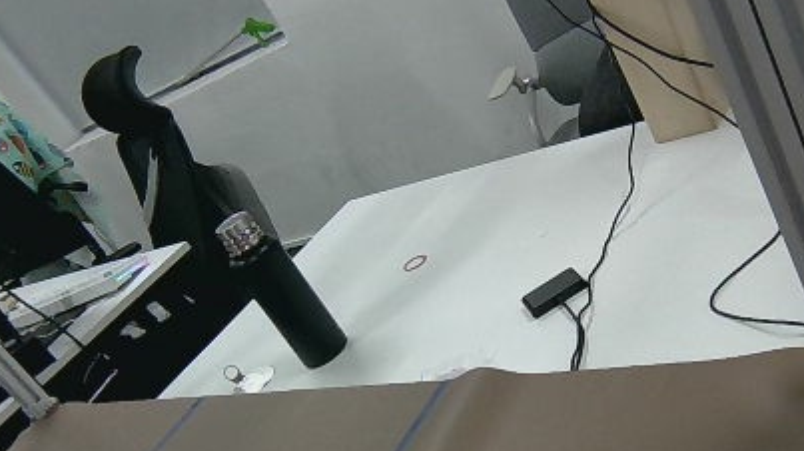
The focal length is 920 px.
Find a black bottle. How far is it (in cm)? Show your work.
Pixel: (266, 268)
Endpoints: (229, 218), (328, 361)
Size in the image = sqrt((328 - 229)^2 + (361 - 218)^2) = 174 px
True size: about 23.1 cm
Distance = focal length * true size / size in the image = 920 * 23.1 / 174 = 122.1 cm
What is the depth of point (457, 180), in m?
1.596
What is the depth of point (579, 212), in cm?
125.0
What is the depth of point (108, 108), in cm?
242.6
